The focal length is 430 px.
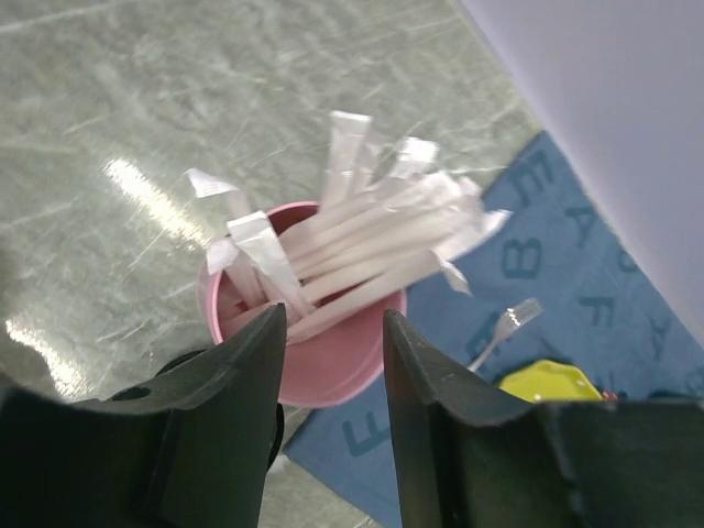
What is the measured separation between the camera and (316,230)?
219 millimetres

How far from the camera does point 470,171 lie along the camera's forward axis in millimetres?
446

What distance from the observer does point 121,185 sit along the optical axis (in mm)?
325

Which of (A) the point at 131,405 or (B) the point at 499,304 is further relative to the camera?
(B) the point at 499,304

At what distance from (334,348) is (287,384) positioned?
0.040 m

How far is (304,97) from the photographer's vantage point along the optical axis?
379 millimetres

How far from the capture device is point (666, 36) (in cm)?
34.5

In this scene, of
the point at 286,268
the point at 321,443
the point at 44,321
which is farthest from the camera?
the point at 321,443

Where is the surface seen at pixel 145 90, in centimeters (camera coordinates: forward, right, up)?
(33.1, -15.9, 13.7)

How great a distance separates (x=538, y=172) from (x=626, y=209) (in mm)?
128

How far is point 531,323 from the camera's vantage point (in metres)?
0.469

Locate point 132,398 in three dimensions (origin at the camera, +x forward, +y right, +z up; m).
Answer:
(0.072, -0.037, -0.022)

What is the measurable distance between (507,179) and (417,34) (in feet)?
0.568

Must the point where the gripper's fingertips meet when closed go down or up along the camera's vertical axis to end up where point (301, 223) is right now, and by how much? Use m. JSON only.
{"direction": "up", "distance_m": 0.040}

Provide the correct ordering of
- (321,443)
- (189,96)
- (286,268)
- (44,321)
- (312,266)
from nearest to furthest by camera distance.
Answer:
(286,268) < (312,266) < (44,321) < (189,96) < (321,443)

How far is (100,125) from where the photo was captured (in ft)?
1.050

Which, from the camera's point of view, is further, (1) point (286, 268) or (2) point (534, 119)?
(2) point (534, 119)

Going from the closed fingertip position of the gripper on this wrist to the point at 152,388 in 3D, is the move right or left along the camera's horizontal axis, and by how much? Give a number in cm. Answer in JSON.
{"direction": "left", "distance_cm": 3.0}

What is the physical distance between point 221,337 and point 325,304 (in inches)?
2.39

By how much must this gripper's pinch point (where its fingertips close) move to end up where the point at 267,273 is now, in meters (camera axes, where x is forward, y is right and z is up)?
(0.023, -0.027, 0.015)

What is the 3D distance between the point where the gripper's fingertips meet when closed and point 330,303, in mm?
96

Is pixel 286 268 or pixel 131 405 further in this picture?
pixel 286 268

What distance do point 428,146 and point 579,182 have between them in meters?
0.391

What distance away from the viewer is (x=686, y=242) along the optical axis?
1.570 ft

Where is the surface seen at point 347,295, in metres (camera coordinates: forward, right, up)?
(0.239, -0.002, -0.016)

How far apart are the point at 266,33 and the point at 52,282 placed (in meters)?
0.262

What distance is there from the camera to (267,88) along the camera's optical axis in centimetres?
36.7
